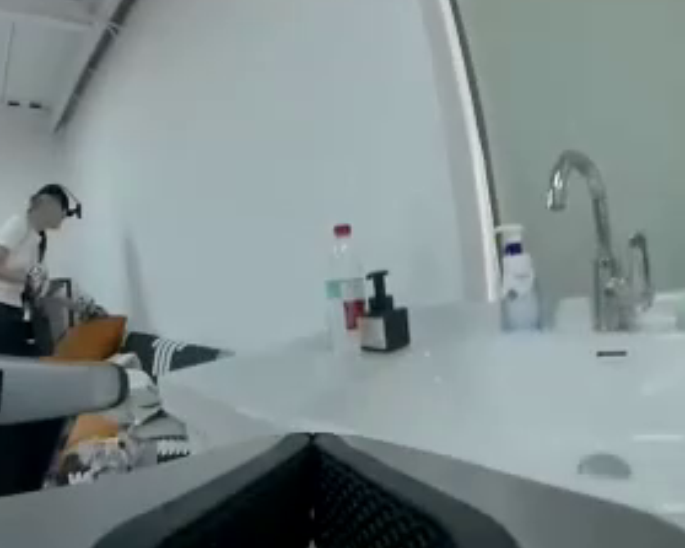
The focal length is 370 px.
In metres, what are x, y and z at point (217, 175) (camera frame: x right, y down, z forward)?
(-0.441, -0.345, 1.230)

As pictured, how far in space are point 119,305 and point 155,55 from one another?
1474 millimetres

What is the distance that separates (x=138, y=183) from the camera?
67.03 inches

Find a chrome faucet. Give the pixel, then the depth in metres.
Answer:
[602,278], 0.489 metres

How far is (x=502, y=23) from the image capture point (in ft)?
2.419

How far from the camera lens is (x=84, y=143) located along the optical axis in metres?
2.410

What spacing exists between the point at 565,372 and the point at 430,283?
0.356 metres

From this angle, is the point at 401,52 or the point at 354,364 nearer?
the point at 354,364

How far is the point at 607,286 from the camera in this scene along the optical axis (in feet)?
1.585

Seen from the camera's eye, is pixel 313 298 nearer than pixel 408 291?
No

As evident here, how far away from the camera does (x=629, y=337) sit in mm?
453

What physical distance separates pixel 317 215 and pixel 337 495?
2.873 ft

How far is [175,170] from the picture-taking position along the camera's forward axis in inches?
56.41

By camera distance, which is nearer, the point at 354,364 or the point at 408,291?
the point at 354,364

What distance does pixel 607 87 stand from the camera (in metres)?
0.625

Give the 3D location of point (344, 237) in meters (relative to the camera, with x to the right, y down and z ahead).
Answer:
(0.005, -0.068, 0.688)

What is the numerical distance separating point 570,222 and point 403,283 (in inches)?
15.11

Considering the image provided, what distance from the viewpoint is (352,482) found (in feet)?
0.292
